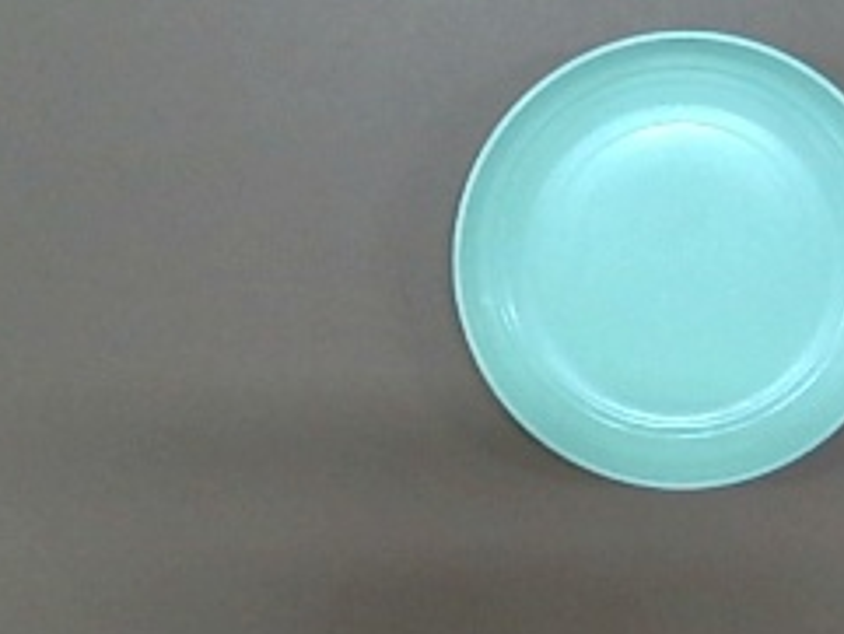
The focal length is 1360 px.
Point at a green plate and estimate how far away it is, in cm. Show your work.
Location: (681, 260)
Edge pixels: (684, 33), (684, 488)
Apparent span = 488 − 33 = 455 px
Physical span ≈ 19.7 cm
Depth = focal length × physical span ÷ apparent span = 1360 × 19.7 ÷ 455 = 58.9 cm
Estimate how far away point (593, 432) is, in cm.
59.8
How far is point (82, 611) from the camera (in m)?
0.621
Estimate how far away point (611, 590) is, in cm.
62.6
